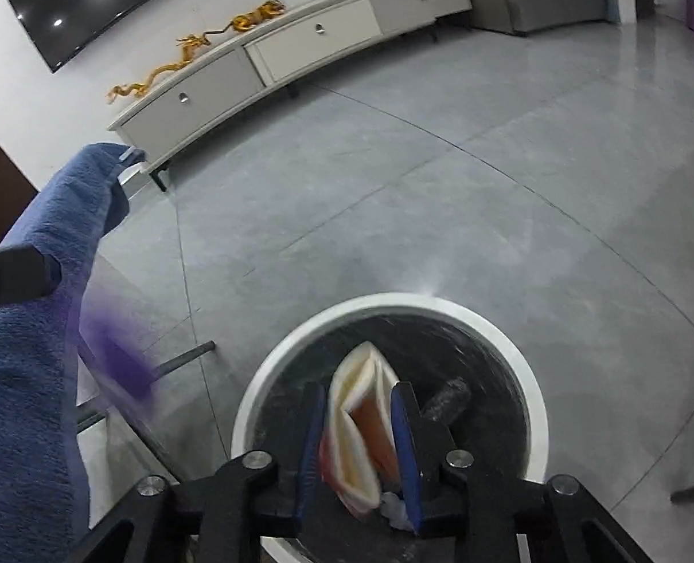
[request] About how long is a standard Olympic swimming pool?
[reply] 50 metres
[request] Which sits further from the lens, pixel (129, 62) or pixel (134, 469)?
[reply] pixel (129, 62)
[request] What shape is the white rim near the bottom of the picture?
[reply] Round, like a ring
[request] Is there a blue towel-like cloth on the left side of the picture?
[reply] Yes, a blue towel-like cloth hangs on the left side.
[request] How far would I have to move to get from the bin at (391, 306) to the white sideboard at (271, 54) in a straight line? I need it in cm.
[reply] 141.4 centimetres
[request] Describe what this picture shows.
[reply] A gripper with two dark jaws is above a white-rimmed bin on a grey tiled floor, with a folded whitish and reddish item between the jaws, a blue cloth on the left and a low cabinet with golden ornaments behind.
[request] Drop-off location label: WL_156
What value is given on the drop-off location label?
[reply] The drop-off location label is WL_156.
[request] Work out which of the bin at (391, 306) and the white sideboard at (271, 54) is closer to the camera.
[reply] the bin
